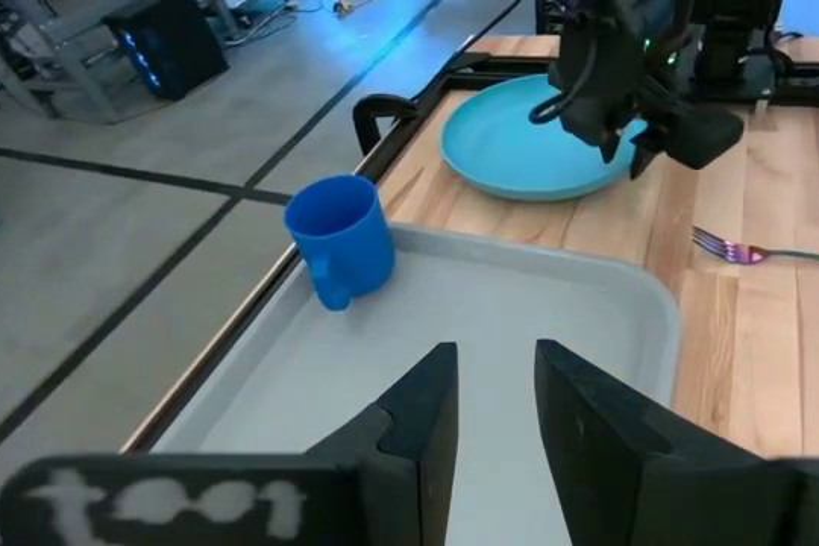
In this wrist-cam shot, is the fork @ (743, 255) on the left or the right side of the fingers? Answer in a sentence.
Relative to my fingers, the fork @ (743, 255) is on my right.
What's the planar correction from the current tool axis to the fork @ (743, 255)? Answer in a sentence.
The in-plane displacement from the gripper axis to the fork @ (743, 255) amounts to 25.7 cm to the right and 7.9 cm down.
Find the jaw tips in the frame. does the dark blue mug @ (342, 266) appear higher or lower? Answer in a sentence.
The dark blue mug @ (342, 266) is higher in the frame.
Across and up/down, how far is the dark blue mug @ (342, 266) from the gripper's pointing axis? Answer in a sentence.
The in-plane displacement from the gripper axis to the dark blue mug @ (342, 266) amounts to 11.5 cm to the left and 8.7 cm down.
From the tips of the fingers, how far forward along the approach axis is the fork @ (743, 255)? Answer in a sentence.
Measured along the approach axis, the fingertips are short of the fork @ (743, 255) by 33.8 cm.
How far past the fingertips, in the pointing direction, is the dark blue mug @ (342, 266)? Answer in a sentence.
The approach depth from the fingertips to the dark blue mug @ (342, 266) is about 32.9 cm.
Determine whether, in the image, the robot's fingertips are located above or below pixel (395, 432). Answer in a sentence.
In the image, the robot's fingertips are above pixel (395, 432).
